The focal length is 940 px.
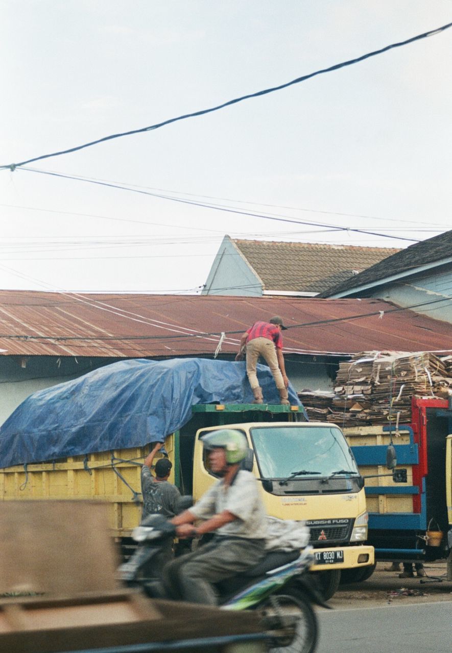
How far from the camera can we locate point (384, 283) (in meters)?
30.5

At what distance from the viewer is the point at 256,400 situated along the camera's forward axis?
1359cm

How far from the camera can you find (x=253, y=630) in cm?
419

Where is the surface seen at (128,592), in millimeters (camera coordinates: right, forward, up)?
(-467, 4531, -1280)

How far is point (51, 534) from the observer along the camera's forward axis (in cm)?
488

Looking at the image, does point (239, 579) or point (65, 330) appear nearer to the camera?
point (239, 579)

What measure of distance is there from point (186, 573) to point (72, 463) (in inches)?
322

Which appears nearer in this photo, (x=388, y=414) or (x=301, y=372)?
(x=388, y=414)

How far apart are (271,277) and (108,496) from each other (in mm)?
24103

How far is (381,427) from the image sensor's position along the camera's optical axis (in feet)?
43.9

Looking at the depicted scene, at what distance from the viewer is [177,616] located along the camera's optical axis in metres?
4.20

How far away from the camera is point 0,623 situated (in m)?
3.98

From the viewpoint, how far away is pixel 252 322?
26.7 m

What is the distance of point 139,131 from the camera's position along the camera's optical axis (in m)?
14.4

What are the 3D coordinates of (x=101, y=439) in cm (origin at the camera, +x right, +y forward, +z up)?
(-180, 1366, -164)

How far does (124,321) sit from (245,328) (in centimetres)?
326

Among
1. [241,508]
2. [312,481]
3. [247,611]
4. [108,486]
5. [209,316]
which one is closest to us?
[247,611]

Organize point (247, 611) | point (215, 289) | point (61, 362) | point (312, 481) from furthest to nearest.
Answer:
point (215, 289) → point (61, 362) → point (312, 481) → point (247, 611)

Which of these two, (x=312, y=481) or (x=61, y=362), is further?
(x=61, y=362)

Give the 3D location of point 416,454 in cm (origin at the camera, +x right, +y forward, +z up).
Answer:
(260, 1285, -175)

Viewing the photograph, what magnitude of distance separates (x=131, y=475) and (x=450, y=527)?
4.43 meters

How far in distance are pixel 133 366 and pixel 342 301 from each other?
652 inches

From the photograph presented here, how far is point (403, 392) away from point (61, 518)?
955cm
